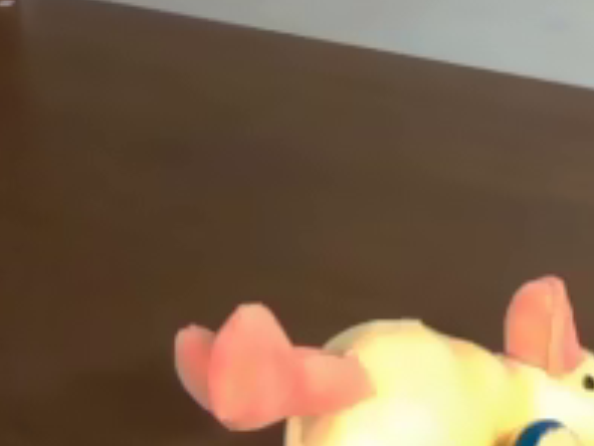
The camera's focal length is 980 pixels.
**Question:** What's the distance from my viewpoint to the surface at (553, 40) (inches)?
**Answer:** 24.2 inches

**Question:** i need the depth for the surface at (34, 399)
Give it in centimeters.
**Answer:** 38.4 centimeters

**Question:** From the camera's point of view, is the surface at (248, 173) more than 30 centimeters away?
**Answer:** Yes

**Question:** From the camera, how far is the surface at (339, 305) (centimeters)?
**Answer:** 42.3 centimeters

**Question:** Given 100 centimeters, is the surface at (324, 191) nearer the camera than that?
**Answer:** Yes

